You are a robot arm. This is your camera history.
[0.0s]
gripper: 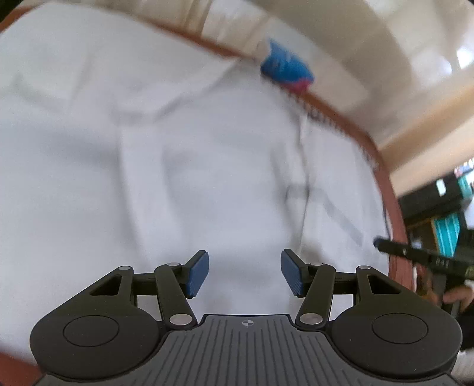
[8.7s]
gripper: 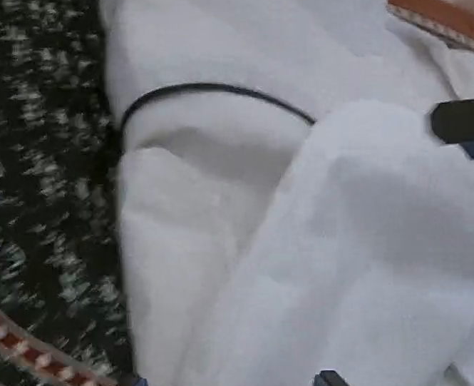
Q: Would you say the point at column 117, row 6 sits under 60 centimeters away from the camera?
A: Yes
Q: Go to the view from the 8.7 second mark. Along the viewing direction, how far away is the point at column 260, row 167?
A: Depth: 26.5 centimeters.
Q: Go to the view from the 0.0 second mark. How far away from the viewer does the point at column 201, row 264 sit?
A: Close to 12.0 centimeters.
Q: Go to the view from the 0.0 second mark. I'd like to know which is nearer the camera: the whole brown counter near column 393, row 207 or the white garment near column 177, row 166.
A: It's the white garment.
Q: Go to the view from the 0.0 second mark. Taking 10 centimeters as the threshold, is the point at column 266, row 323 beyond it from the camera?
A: No
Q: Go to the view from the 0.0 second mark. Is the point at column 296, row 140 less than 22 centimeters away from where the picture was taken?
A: No
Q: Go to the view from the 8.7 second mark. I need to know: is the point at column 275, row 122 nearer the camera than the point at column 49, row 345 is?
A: No
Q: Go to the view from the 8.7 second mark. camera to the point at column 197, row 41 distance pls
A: 29.2 centimeters from the camera.
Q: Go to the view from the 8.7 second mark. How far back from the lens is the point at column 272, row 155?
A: I'd say 26.9 centimeters.
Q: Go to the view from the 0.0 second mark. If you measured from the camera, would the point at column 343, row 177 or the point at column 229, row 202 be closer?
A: The point at column 229, row 202 is closer.
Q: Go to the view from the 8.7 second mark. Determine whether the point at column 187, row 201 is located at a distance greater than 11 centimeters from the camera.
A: Yes
